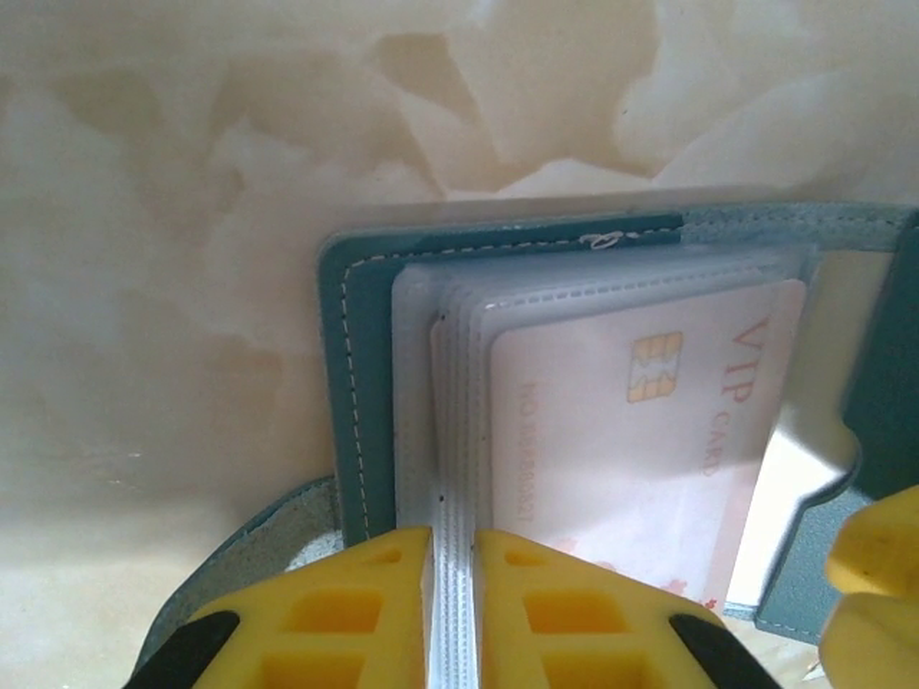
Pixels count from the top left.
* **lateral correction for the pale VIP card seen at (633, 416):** Right by 3 centimetres
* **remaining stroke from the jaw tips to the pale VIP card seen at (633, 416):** 1 centimetre
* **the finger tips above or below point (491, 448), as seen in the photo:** Below
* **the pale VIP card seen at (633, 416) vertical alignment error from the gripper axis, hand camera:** Up by 2 centimetres
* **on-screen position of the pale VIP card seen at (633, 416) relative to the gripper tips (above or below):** Above
